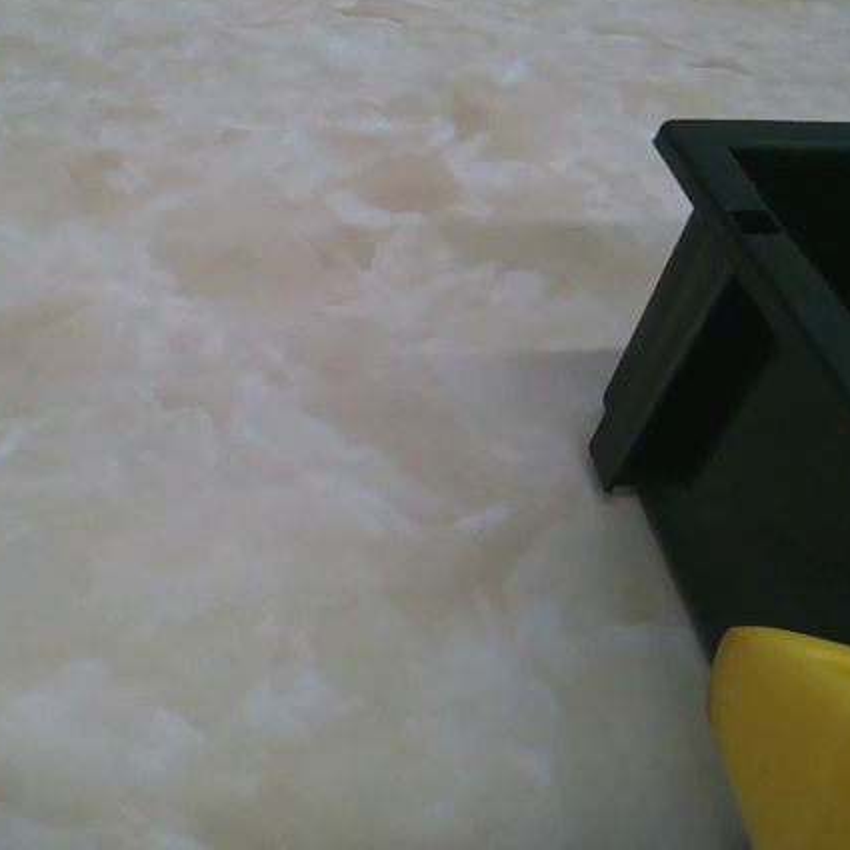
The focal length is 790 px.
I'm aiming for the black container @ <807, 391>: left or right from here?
right

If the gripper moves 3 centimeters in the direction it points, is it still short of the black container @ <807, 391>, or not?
Yes

